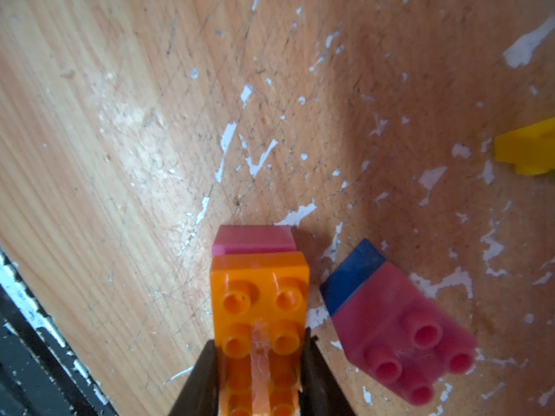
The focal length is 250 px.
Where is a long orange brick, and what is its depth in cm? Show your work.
Pixel: (258, 299)
Endpoints: (258, 253), (266, 413)
Size in pixels = √((266 − 258)² + (413 − 253)²) = 160 px
Actual size ≈ 5.6 cm
Distance = focal length × actual size / size in pixels = 250 × 5.6 / 160 = 8.8 cm
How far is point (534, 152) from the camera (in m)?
0.086
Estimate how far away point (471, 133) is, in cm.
9.8
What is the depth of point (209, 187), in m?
0.102
